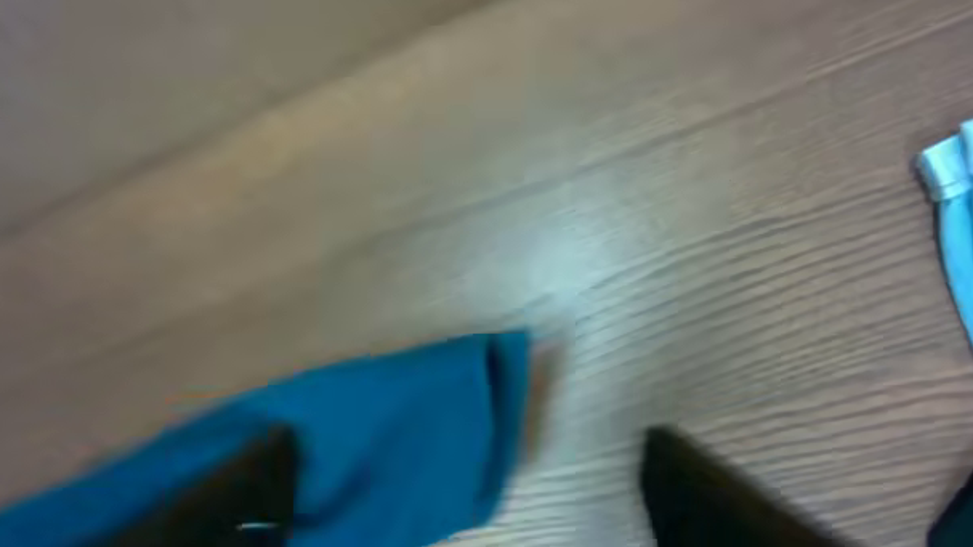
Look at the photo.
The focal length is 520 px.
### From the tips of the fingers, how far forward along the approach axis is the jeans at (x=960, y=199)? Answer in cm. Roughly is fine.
25 centimeters

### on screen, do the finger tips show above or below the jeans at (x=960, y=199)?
below

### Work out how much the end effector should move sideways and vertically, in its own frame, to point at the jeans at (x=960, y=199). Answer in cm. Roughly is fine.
right by 31 centimeters; down by 3 centimeters

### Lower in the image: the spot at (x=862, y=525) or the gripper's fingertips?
the spot at (x=862, y=525)

